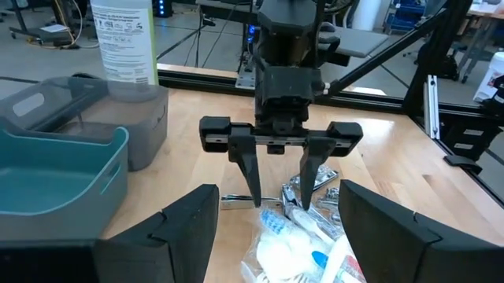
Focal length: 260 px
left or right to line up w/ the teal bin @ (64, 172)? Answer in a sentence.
The lateral correction needed for the teal bin @ (64, 172) is to the left.
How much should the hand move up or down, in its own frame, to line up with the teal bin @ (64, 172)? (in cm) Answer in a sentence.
The up/down offset of the teal bin @ (64, 172) from the tool axis, in the end effector's frame, is 9.5 centimetres down.
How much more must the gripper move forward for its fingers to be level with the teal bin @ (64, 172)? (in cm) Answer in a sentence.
In the gripper's forward direction, the gap from the tips to the teal bin @ (64, 172) measures 20.6 centimetres.
